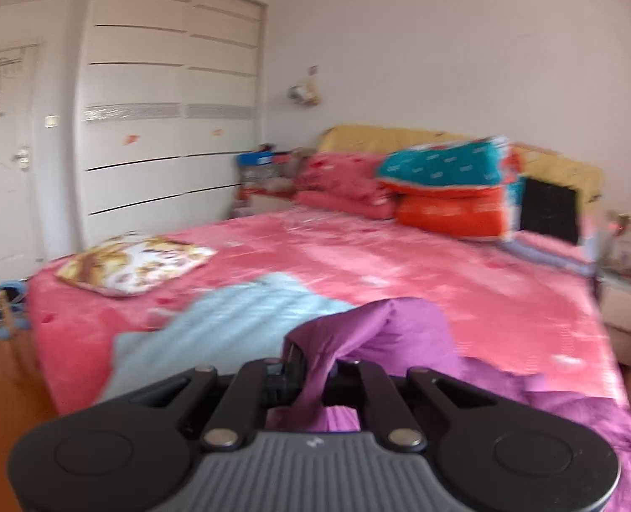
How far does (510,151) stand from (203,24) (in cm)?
225.5

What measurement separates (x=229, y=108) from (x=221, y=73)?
307 millimetres

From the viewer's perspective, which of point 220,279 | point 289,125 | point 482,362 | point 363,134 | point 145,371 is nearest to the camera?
point 145,371

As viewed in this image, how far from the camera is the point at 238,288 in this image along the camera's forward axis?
0.50m

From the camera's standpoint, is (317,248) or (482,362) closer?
(482,362)

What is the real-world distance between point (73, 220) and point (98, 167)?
430 mm

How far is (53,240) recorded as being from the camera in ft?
5.24

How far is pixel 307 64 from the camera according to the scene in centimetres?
208.6

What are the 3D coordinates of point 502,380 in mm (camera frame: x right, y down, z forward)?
(291, 189, 395)

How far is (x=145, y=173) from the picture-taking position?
185.8 centimetres

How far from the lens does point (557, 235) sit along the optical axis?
1.07 meters

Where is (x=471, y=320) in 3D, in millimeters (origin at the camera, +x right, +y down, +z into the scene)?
(382, 152, 684)

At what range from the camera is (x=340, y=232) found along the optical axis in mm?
1307

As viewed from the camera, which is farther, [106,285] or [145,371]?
[106,285]

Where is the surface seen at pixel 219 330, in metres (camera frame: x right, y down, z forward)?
(-0.119, 0.091, 0.368)

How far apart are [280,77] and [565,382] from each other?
2612 millimetres

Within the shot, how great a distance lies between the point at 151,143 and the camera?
183.6cm

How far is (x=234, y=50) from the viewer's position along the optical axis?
6.852 ft

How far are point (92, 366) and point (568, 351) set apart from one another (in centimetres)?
102.3

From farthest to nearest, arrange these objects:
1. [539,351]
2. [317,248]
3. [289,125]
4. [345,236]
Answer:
[289,125] > [345,236] > [317,248] > [539,351]

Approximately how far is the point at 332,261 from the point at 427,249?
1.379ft

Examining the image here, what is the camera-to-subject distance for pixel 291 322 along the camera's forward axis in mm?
398

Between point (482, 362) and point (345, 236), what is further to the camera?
point (345, 236)
